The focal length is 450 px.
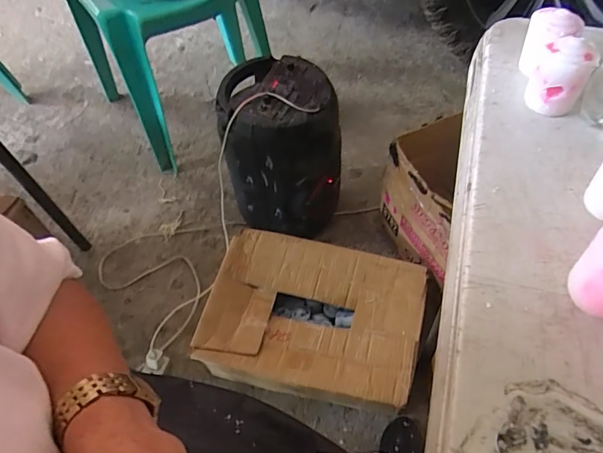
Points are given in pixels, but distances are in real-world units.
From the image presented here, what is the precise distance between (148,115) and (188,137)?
17.2cm

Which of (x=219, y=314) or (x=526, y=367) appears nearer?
(x=526, y=367)

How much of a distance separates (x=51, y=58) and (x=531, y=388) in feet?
6.955

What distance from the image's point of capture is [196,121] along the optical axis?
5.185ft

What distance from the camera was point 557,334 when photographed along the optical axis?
8.61 inches

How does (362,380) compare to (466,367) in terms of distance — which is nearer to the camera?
(466,367)

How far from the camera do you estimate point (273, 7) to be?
221.3cm

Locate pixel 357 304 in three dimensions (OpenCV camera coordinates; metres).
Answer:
(0.115, 0.160, 0.907)

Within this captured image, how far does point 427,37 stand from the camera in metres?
1.573

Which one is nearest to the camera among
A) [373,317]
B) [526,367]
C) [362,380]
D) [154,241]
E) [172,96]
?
[526,367]

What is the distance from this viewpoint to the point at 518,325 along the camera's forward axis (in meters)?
0.225

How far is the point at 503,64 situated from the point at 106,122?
4.823 feet

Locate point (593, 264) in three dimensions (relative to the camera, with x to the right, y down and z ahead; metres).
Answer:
(0.145, 0.019, 0.205)

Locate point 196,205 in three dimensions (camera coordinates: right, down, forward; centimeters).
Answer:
(-28.4, -5.6, 130.6)

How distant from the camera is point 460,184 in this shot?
308 mm

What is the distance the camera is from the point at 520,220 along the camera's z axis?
0.263 meters

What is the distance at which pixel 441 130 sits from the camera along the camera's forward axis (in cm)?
94.4

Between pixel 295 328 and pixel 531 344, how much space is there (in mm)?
696

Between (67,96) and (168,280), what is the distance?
91.8cm

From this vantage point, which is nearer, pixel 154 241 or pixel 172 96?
pixel 154 241

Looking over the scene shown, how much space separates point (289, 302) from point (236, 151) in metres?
0.333

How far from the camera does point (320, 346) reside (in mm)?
858

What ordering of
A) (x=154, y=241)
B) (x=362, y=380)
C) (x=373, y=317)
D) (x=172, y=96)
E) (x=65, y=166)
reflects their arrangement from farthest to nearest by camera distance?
(x=172, y=96)
(x=65, y=166)
(x=154, y=241)
(x=373, y=317)
(x=362, y=380)
